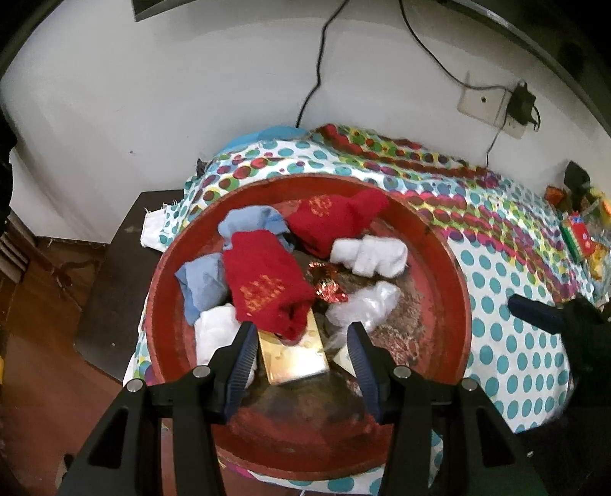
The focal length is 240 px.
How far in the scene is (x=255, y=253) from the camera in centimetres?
18.3

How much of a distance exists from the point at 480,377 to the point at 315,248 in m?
0.247

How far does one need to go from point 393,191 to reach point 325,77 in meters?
0.226

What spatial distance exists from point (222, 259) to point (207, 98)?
1.168ft

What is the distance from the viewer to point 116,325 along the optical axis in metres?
0.352

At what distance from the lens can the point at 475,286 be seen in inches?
9.62

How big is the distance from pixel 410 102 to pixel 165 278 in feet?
1.501

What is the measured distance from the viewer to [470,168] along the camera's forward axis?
0.381m

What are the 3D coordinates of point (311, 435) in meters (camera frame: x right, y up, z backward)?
(0.006, -0.167, -0.161)

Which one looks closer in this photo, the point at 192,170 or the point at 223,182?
the point at 223,182

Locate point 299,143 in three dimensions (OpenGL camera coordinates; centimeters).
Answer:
(-1.0, 17.2, -36.0)

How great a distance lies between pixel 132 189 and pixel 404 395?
0.825 m

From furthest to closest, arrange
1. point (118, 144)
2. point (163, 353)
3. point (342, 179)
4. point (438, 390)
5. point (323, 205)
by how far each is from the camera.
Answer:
point (118, 144), point (342, 179), point (323, 205), point (163, 353), point (438, 390)

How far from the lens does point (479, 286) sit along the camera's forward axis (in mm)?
244

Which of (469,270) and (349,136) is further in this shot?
(349,136)

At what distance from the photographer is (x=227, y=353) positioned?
0.286 ft

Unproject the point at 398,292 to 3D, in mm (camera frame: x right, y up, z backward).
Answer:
(88, -41, -206)

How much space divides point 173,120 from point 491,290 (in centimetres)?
65.2

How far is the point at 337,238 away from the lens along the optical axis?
247mm

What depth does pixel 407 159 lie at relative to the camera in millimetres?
390

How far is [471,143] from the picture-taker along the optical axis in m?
0.354

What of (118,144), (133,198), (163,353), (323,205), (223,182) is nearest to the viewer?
(163,353)

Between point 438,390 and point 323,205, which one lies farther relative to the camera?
point 323,205
